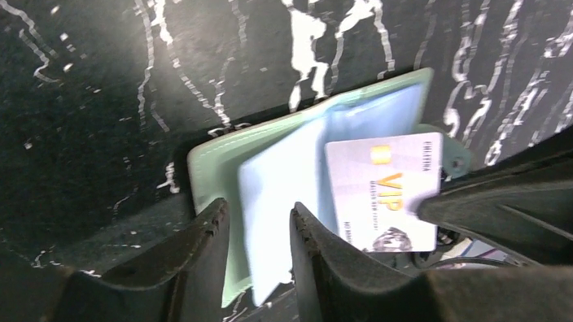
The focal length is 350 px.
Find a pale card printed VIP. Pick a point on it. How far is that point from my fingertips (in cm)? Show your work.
Where the fingertips would meet: pixel (257, 203), depth ≈ 14.9 cm
Pale card printed VIP: pixel (385, 168), depth ≈ 18.1 cm
Ahead = object depth - fingertip depth = 18.1 - 14.9 = 3.2 cm
Right of the fingertips ≈ 6.5 cm
Down from the fingertips ≈ -1.4 cm
Total distance = √(ahead² + right² + down²) = √(3.2² + 6.5² + (-1.4)²) = 7.4 cm
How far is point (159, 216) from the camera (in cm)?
15.9
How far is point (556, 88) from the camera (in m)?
0.36
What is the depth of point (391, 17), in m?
0.18
